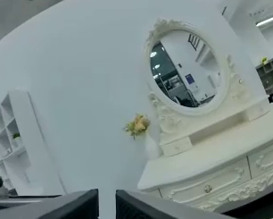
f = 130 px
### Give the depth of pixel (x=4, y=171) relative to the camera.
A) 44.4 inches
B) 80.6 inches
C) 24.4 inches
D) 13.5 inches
A) 44.4 inches

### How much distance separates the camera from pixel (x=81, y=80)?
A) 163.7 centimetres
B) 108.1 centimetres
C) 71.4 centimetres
B) 108.1 centimetres

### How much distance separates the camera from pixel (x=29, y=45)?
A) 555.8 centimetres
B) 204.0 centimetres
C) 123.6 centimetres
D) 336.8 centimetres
C) 123.6 centimetres

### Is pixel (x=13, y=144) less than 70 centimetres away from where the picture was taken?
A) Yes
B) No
B) No

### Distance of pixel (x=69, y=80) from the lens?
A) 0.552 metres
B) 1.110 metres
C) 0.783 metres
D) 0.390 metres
B) 1.110 metres

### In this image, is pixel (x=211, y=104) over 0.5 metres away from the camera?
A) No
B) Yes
B) Yes

